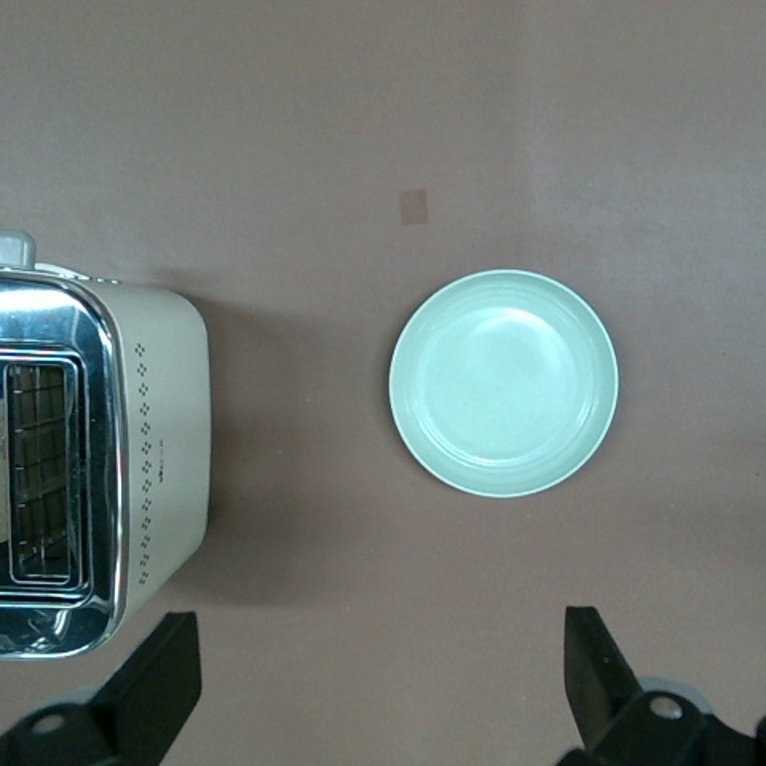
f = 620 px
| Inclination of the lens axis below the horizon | 83 deg |
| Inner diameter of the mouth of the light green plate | 0.185 m |
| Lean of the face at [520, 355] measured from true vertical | 89 deg |
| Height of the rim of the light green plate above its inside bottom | 0.014 m |
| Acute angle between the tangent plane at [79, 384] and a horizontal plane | 6 deg |
